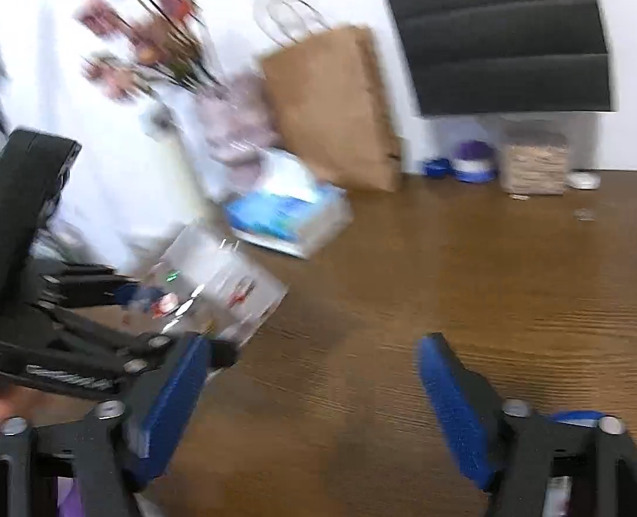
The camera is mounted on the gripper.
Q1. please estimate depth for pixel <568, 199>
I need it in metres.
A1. roughly 0.380 m

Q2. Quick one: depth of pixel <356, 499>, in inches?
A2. roughly 7.4 in

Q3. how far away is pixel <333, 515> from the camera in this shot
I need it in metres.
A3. roughly 0.183 m

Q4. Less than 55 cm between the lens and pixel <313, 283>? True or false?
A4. true

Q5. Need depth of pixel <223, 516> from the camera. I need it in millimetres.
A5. roughly 195 mm

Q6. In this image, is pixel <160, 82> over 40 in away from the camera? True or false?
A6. false

